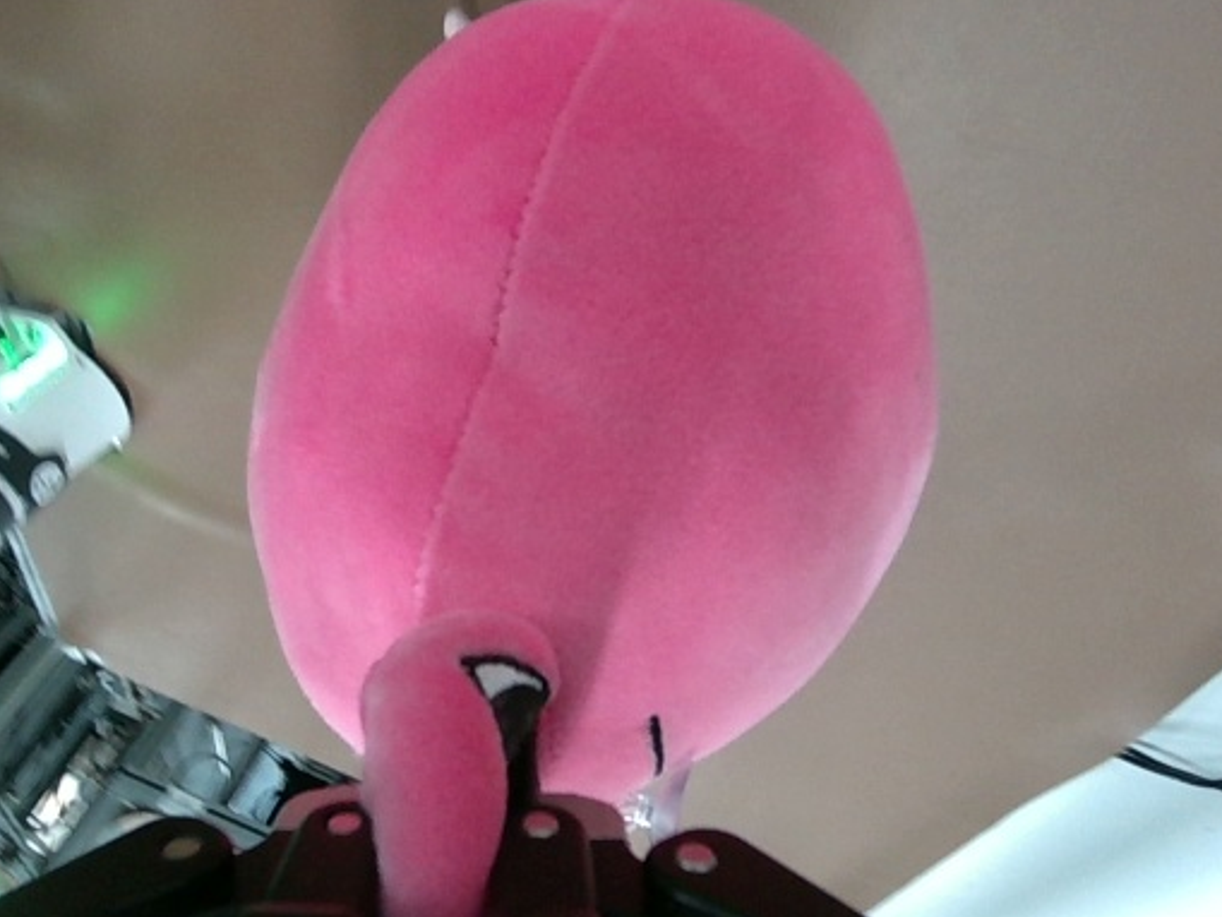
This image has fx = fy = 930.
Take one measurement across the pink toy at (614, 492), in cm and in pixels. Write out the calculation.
Physical span ≈ 13.8 cm
Edges: (483, 19), (690, 762)
Apparent span = √((690 - 483)² + (762 - 19)²) = 771 px
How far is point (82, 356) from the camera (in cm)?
89.4
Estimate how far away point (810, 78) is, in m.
0.17
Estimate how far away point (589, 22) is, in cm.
16.5
